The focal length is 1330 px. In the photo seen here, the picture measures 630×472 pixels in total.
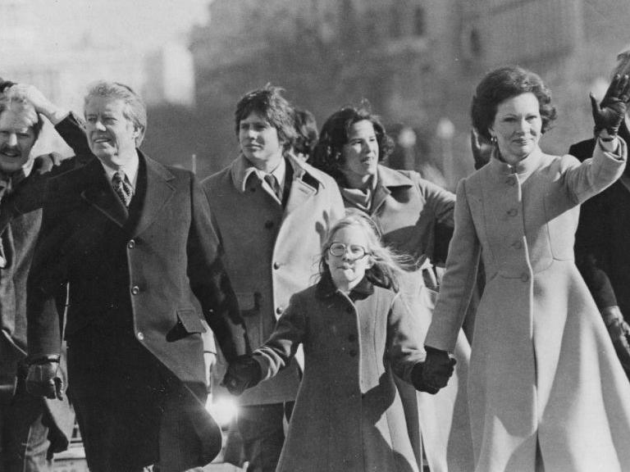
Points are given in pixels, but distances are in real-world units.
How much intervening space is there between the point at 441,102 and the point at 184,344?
975 cm

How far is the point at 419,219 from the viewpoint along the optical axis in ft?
23.4

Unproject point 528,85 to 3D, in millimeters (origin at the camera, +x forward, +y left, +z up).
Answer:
(5678, -911, 642)

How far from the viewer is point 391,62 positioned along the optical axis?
14576mm

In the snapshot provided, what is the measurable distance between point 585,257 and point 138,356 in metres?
2.36

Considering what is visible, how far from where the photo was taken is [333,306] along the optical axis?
563 cm

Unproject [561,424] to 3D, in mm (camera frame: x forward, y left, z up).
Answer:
(5351, -990, -756)

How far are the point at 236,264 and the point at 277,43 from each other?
7166 millimetres

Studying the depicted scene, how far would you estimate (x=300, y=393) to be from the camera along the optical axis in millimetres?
5609

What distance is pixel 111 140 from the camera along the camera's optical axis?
5520 millimetres

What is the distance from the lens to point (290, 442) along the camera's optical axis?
5503 millimetres

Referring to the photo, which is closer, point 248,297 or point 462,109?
point 248,297

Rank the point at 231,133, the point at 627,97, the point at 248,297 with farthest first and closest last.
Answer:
the point at 231,133, the point at 248,297, the point at 627,97

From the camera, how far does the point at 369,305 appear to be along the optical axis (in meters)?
5.66

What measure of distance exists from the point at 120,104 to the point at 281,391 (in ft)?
6.01

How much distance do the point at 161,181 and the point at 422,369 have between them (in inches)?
52.7

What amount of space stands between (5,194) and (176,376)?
1608 millimetres

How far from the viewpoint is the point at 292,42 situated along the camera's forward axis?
13725mm

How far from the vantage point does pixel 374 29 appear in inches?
554

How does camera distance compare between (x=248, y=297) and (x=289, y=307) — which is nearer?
(x=289, y=307)

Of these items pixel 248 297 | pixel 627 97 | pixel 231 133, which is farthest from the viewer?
pixel 231 133

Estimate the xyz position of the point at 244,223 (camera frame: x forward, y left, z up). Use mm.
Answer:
(6929, 366, 66)

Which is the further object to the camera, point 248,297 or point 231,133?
point 231,133
